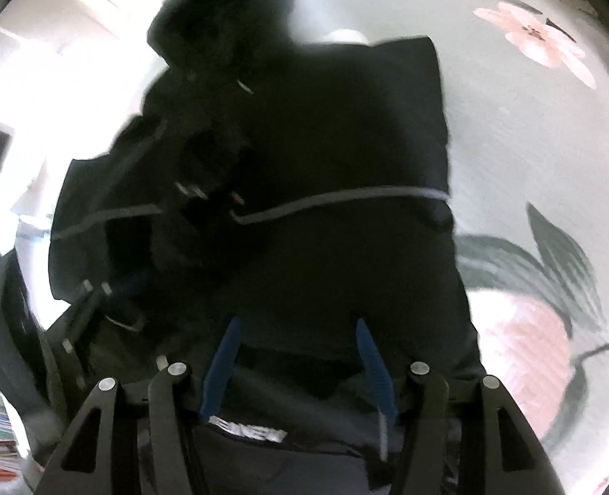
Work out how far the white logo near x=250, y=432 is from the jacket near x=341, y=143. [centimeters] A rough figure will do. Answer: 21 centimeters
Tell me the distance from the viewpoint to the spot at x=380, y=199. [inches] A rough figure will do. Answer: 5 inches
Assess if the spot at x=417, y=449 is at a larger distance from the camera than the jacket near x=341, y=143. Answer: Nope
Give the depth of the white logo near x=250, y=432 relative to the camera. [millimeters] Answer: 154 millimeters
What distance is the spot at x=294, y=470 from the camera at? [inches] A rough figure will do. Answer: 5 inches
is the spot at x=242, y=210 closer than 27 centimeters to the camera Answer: Yep
